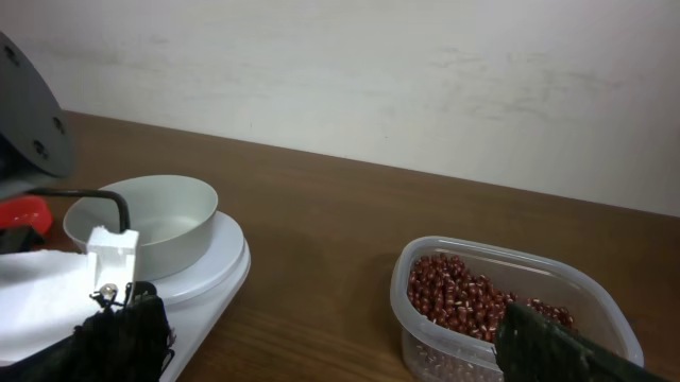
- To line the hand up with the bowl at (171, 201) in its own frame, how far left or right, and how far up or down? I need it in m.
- Move the gripper 0.174 meters to the left and 0.088 meters down.
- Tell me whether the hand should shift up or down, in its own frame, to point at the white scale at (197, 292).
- Move the gripper down.
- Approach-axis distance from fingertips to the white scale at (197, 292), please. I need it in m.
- Approx. 0.154 meters.
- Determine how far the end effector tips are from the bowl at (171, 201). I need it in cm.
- Estimated at 31.5 centimeters.
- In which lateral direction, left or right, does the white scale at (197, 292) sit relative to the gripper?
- Left.
